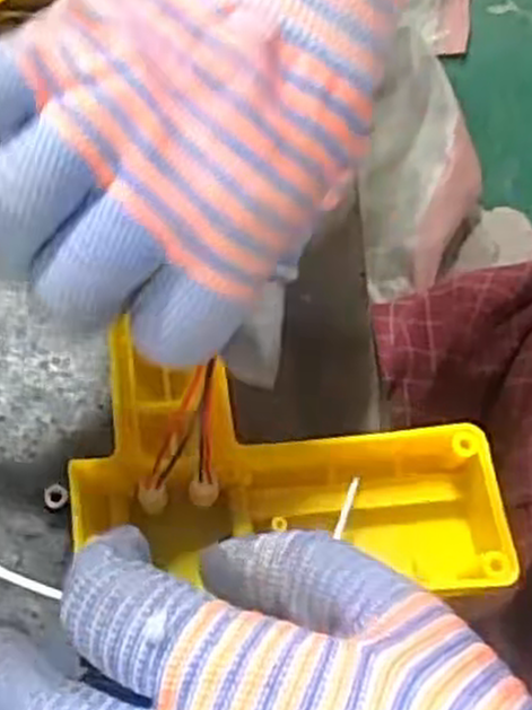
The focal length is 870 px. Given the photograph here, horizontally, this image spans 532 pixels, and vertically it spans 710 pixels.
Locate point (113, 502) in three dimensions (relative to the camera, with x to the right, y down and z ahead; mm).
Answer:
(-45, 42, 252)

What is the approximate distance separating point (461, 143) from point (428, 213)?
13.7 cm

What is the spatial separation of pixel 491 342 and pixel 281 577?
9.33 inches

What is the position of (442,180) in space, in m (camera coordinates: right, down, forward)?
(0.230, -0.239, 1.197)

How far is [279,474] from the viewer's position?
26.4 centimetres

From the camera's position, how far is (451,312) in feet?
1.448

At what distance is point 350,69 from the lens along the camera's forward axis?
0.687 ft

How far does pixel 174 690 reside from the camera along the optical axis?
18.5 centimetres

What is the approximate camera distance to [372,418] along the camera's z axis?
28.1 cm

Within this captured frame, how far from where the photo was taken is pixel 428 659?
0.197 metres

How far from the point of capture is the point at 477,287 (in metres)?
0.443

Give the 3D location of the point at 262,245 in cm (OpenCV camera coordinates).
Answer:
(-0.1, -2.6, 20.6)

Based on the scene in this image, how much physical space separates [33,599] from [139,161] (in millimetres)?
134

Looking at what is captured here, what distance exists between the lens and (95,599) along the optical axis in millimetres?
190

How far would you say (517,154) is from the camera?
1.286 meters
